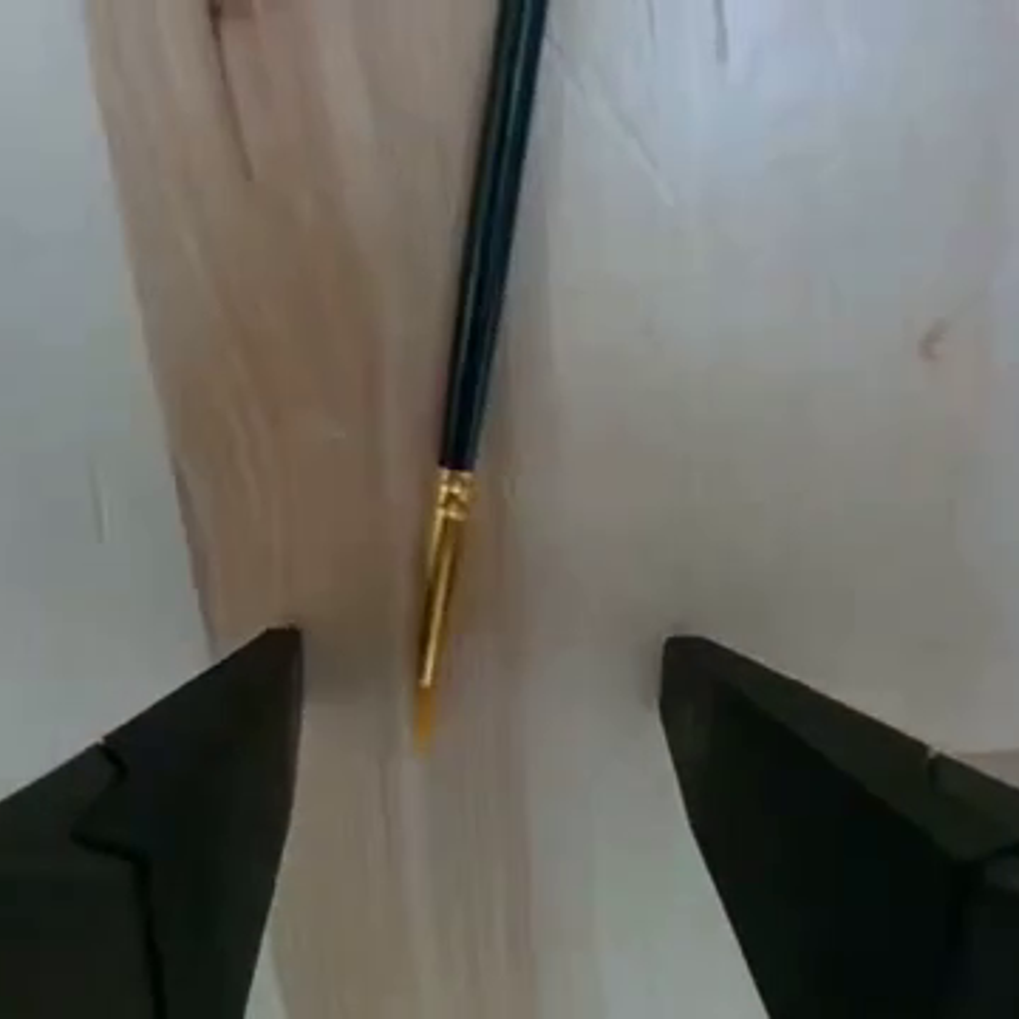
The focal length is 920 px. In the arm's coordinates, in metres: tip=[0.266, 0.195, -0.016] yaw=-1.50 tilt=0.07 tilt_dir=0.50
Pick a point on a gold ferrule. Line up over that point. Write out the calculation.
Gold ferrule: at (454, 479)
Going straight down, the gripper lands at: (493, 671)
Offset right in the picture ≈ -0.005 m
Offset up in the picture ≈ 0.024 m
Picture right, in the arm's axes = (cos(yaw), sin(yaw)) = (cos(-1.50), sin(-1.50)) = (0.071, -0.997)
Picture up, in the arm's axes = (-sin(yaw), cos(yaw)) = (0.997, 0.071)
Move = offset right * picture right + offset up * picture up = -0.005 * (0.071, -0.997) + 0.024 * (0.997, 0.071) = (0.024, 0.007) m
Goal = tip + move = (0.266, 0.195) + (0.024, 0.007) = (0.290, 0.202) m
Distance to move = sqrt(0.024^2 + 0.007^2) = 0.025 m
Lined up already (within 0.02 m)? 0.025 >= 0.02, so no
